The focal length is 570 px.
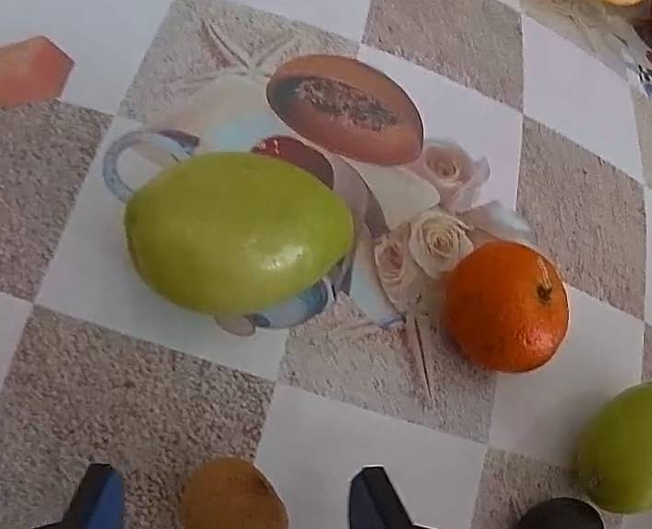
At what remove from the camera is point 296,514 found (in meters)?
0.134

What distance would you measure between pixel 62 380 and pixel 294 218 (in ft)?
0.228

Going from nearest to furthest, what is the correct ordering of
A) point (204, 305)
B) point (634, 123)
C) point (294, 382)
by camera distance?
point (204, 305) → point (294, 382) → point (634, 123)

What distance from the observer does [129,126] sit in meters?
0.157

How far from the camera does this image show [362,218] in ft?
0.557

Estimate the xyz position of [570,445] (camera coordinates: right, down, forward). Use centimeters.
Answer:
(8.2, 5.6, 16.7)

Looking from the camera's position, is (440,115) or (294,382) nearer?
(294,382)

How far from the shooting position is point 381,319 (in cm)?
16.1

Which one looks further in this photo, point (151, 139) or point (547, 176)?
point (547, 176)

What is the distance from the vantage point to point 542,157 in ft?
0.665

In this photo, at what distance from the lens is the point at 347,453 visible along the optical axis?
5.66 inches

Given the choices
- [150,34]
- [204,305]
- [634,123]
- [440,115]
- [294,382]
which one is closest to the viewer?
[204,305]

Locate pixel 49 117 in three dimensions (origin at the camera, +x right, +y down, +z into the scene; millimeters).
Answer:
(-80, -46, 150)

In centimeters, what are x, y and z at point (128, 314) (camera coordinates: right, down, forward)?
(-5.0, 1.3, 13.8)

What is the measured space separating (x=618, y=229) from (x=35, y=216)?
0.674ft

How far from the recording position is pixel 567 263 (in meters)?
0.191

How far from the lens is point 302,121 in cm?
17.6

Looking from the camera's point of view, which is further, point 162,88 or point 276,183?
point 162,88

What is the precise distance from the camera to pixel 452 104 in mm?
197

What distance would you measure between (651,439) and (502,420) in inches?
1.87

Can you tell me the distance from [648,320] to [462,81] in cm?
11.5
